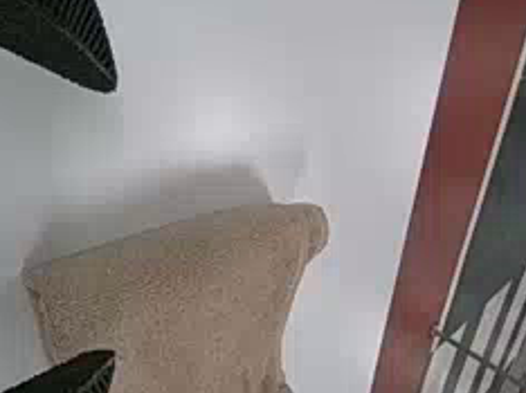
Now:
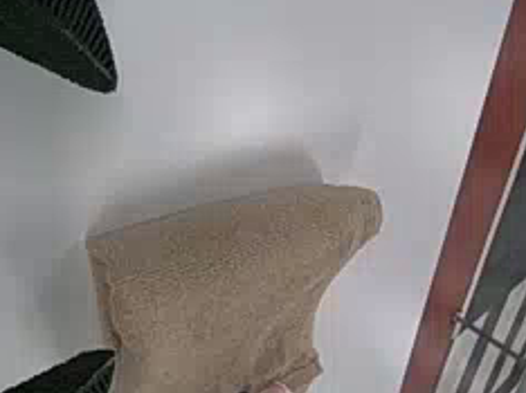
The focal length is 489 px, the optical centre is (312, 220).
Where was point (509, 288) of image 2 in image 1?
[485, 300]
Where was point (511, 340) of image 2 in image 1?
[489, 351]
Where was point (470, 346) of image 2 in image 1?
[449, 359]
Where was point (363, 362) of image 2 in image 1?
[323, 387]
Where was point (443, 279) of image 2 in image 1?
[420, 293]
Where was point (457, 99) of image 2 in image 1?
[402, 125]
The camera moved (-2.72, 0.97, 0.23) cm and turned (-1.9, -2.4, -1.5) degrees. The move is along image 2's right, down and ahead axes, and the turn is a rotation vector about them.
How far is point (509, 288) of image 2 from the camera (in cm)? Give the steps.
In image 1: (485, 300)
Lens distortion: small
Corrected for the turn = (485, 300) rotated by (1.9, 2.4, 1.5) degrees = (505, 289)
Parallax in x = 505 − 509 = -4 px, too small to triangulate
Estimated depth ≈ 440.5 cm
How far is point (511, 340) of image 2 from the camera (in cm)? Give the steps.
In image 1: (489, 351)
Lens distortion: small
Corrected for the turn = (489, 351) rotated by (1.9, 2.4, 1.5) degrees = (508, 341)
Parallax in x = 508 − 511 = -3 px, too small to triangulate
Estimated depth ≈ 557.8 cm
